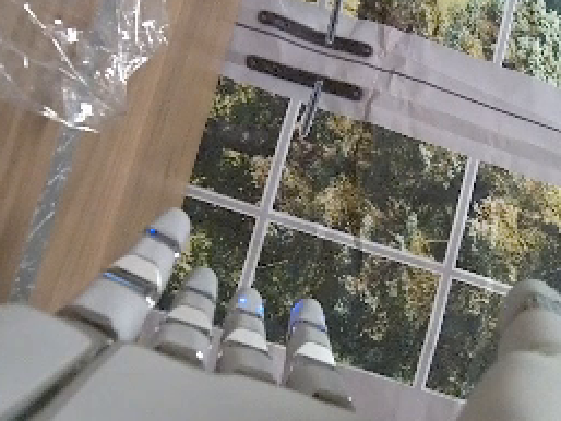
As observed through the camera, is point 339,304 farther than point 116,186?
Yes

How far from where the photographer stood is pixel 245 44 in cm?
53.0

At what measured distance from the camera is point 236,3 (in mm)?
519

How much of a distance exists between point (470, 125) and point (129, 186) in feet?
1.169

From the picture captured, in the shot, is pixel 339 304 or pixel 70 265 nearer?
pixel 70 265

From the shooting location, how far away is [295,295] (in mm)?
490

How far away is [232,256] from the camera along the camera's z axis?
0.497 metres

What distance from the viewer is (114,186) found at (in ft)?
1.022

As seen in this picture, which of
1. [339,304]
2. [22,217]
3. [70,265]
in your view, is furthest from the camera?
[339,304]

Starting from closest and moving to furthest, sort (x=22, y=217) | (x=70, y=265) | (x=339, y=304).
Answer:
1. (x=22, y=217)
2. (x=70, y=265)
3. (x=339, y=304)

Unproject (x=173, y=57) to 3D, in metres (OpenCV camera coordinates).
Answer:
(-0.074, -0.099, 0.367)

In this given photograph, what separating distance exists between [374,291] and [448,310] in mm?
81

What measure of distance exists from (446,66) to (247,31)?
214mm

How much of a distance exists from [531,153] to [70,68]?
0.459m

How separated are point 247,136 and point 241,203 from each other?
0.065 metres

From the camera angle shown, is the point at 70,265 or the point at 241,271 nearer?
the point at 70,265

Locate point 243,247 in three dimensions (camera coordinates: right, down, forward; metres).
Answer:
(-0.036, 0.037, 0.498)

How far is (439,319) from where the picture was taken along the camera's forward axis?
0.483 metres

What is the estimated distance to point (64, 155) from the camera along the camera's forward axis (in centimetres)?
24.3

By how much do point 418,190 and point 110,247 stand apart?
31.1 centimetres

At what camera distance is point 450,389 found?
1.549 ft

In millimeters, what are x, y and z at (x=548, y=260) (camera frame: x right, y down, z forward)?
(290, 50, 492)

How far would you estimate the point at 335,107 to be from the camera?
1.698 ft
